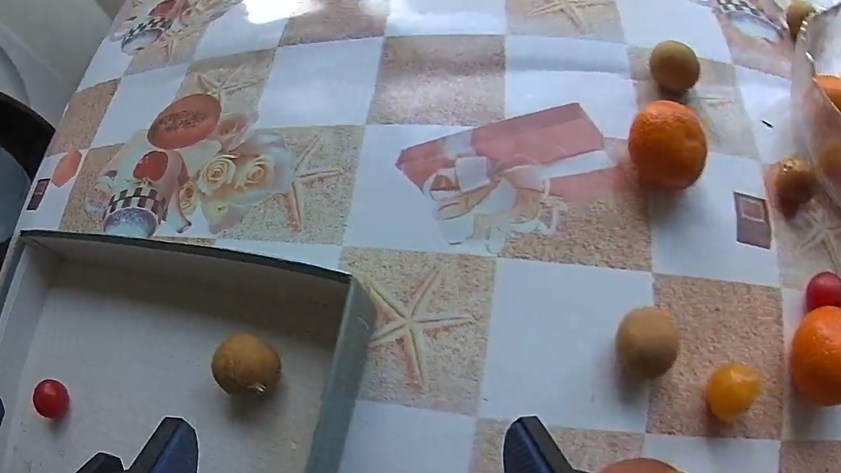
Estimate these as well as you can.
> Give me the width of the brown fruit, please.
A. 4.9 centimeters B. 2.8 centimeters
B
> Which is closer to the camera if you compare the brown fruit and the tomato?
A. the tomato B. the brown fruit
B
